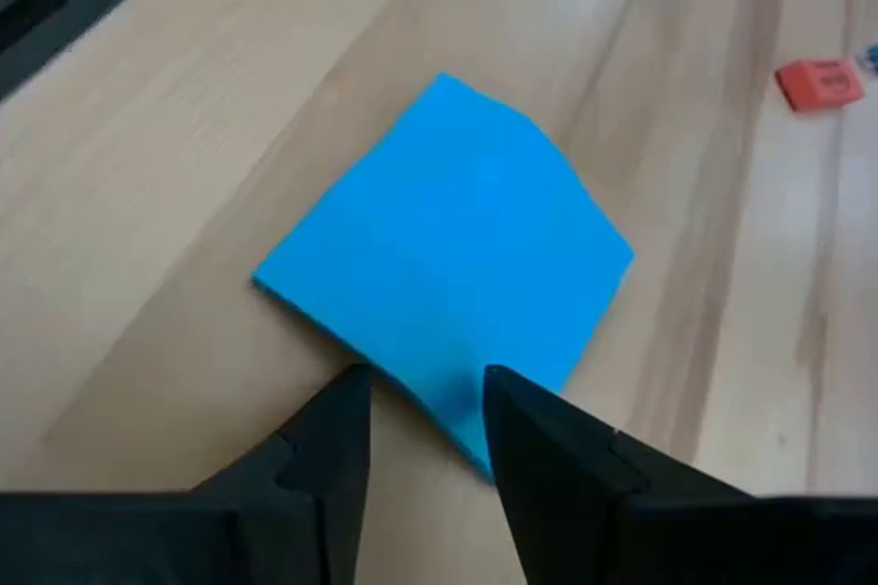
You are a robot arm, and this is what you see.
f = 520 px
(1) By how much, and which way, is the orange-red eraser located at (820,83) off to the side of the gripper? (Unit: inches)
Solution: 7 inches right
